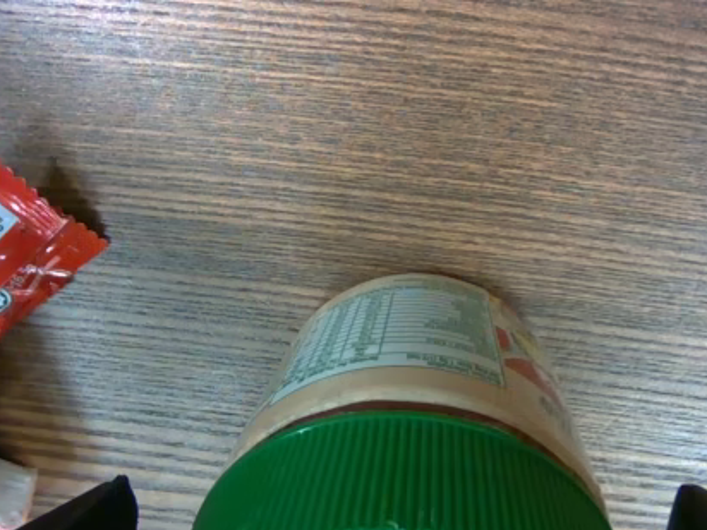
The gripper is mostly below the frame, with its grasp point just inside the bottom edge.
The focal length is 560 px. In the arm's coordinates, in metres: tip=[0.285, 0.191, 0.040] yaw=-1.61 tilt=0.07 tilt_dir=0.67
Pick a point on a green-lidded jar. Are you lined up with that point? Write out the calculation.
Green-lidded jar: at (404, 505)
Going straight down, the gripper lands at: (411, 369)
Gap right in the image ≈ 0.002 m
Gap up in the image ≈ 0.022 m, ignoring height (the point only appears below the landing spot because of the viewpoint)
Image right, in the arm's axes = (cos(yaw), sin(yaw)) = (cos(-1.61), sin(-1.61)) = (-0.039, -0.999)
Image up, in the arm's axes = (-sin(yaw), cos(yaw)) = (0.999, -0.039)
Move = gap right · image right + gap up · image up = 0.002 · (-0.039, -0.999) + 0.022 · (0.999, -0.039) = (0.022, -0.003) m
New position = tip + move = (0.285, 0.191) + (0.022, -0.003) = (0.307, 0.188) m
Length of the move = √(0.022² + (-0.003)²) = 0.022 m
Lined up (within 0.02 m)? 0.022 ≥ 0.02, so no
